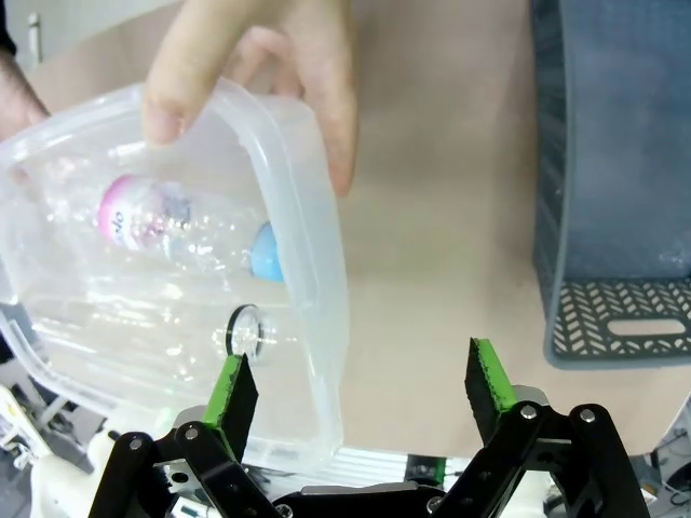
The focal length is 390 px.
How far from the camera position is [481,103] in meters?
0.296

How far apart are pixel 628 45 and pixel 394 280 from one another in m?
0.323

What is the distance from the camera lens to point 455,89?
0.295 meters

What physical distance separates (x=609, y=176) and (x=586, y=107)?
66 millimetres

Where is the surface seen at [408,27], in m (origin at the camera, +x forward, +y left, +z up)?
(0.280, -0.052, 0.198)

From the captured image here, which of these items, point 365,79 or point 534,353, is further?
point 534,353

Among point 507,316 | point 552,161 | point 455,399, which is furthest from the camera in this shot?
point 455,399

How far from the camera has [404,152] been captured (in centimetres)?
33.2

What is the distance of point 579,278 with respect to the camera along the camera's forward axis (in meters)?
0.341

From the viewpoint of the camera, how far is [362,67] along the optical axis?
1.001 ft

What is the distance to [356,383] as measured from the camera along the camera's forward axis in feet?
1.555

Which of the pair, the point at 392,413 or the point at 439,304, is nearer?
the point at 439,304

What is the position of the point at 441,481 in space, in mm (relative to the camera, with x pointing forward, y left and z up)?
(634, -175, -395)

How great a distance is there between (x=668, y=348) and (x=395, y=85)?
12.58 inches

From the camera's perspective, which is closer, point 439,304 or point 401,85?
point 401,85

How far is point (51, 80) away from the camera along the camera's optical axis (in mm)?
375

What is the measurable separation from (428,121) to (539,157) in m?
0.102

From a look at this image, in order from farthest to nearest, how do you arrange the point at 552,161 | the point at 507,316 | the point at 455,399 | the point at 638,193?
the point at 455,399 → the point at 507,316 → the point at 638,193 → the point at 552,161

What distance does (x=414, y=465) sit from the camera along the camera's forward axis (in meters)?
0.659

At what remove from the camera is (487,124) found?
0.303 m

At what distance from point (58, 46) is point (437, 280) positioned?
1.973 metres

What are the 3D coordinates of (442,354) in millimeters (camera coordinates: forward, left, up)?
(424, -108, -98)

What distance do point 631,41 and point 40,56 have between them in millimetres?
2224
